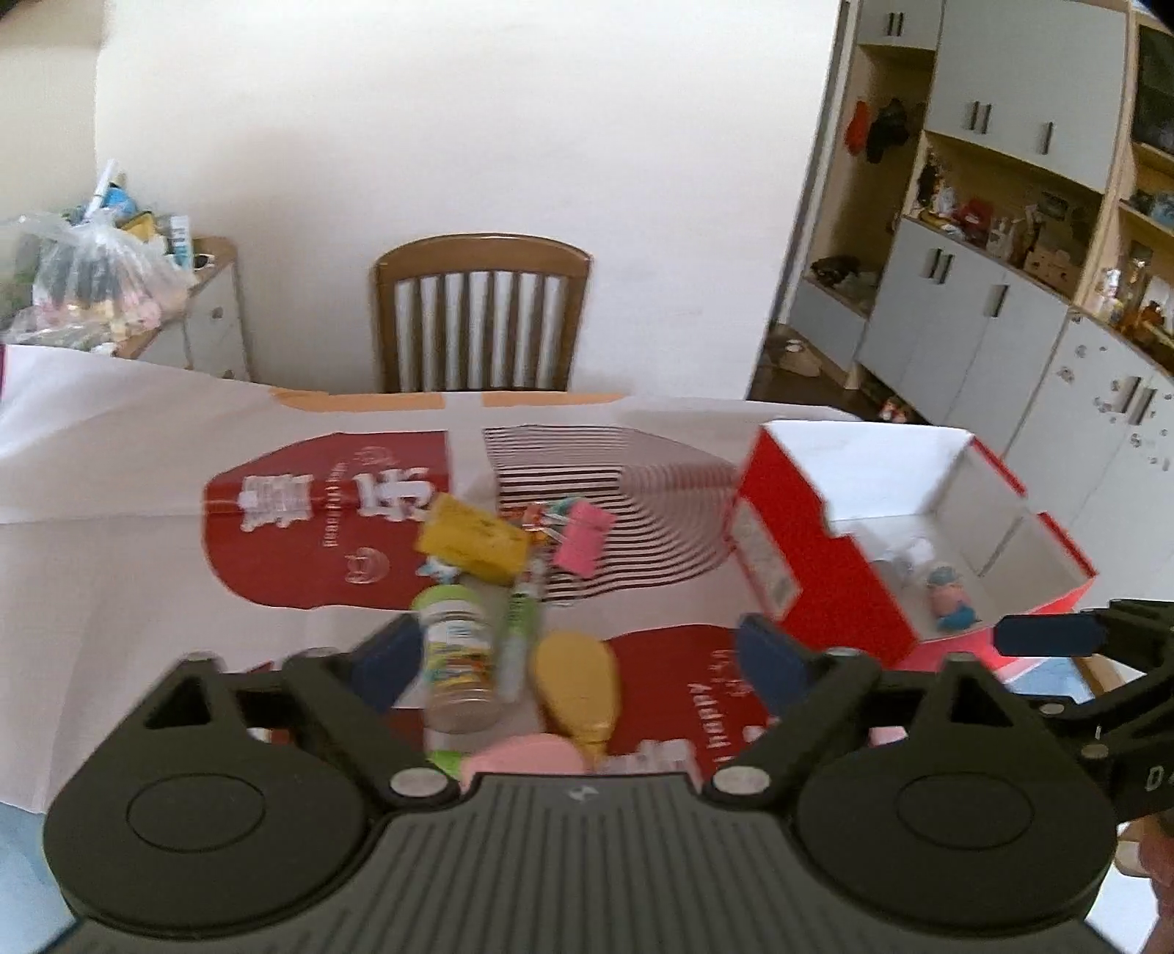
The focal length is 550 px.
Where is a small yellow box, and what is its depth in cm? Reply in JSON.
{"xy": [475, 541], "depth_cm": 35.6}
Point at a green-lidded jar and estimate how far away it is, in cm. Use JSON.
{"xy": [458, 637], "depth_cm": 29.1}
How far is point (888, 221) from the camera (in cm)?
237.9
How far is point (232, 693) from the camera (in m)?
0.072
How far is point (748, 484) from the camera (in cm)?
41.5
